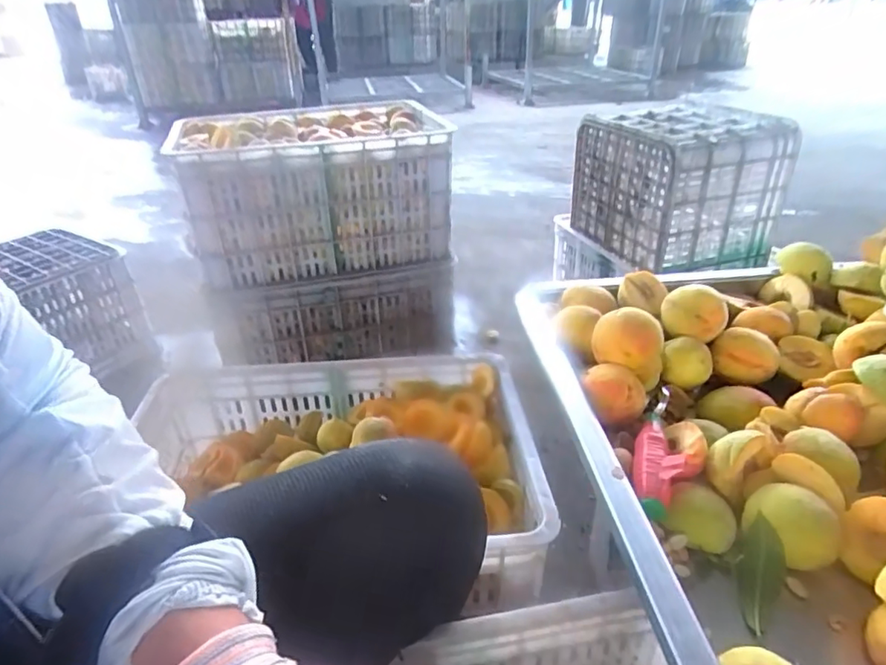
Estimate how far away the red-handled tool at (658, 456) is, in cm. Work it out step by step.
Edge pixels: (666, 386), (653, 522)
Actual size across the view ≈ 10.9 cm
Size in pixels = √((666 − 653)² + (522 − 386)²) = 137 px
Focal length ≈ 550 px
Distance from the camera = focal length × actual size / size in pixels = 550 × 10.9 / 137 = 43.8 cm
